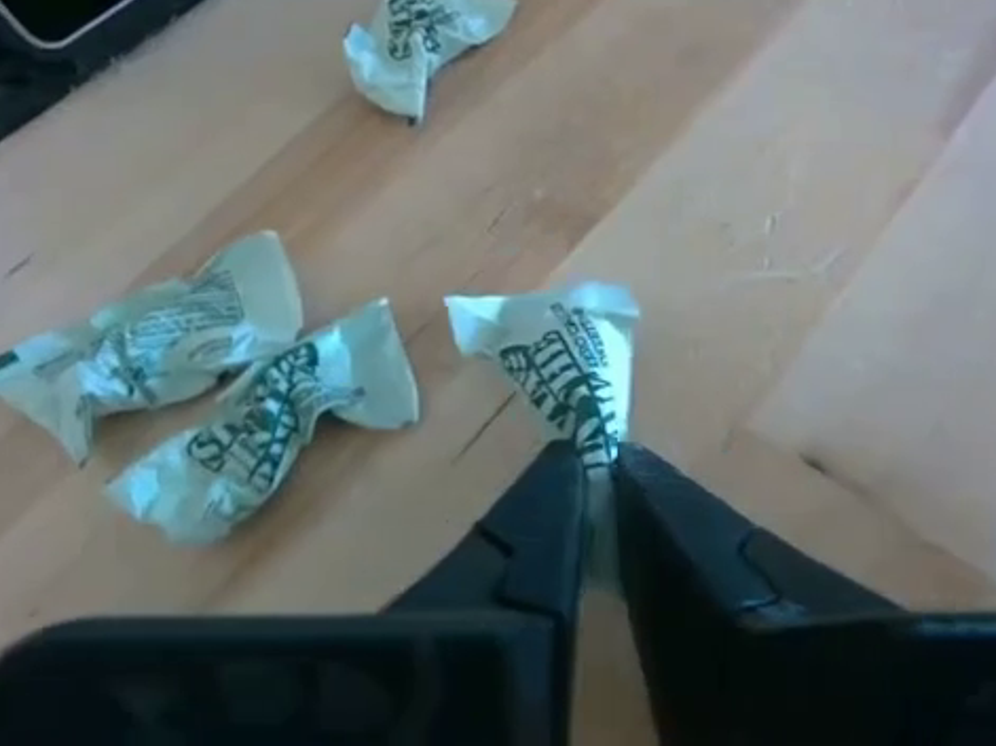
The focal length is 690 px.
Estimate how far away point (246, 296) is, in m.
0.129
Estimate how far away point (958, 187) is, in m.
0.133
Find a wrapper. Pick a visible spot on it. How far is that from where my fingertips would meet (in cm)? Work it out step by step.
Where the fingertips would meet: pixel (611, 480), depth ≈ 10.9 cm
Wrapper: pixel (134, 362), depth ≈ 12.2 cm
Forward = object depth − fingertip depth = 12.2 − 10.9 = 1.3 cm
Right of the fingertips ≈ -8.4 cm
Down from the fingertips ≈ -1.9 cm
Total distance = √(forward² + right² + down²) = √(1.3² + (-8.4)² + (-1.9)²) = 8.7 cm
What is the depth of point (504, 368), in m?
0.122
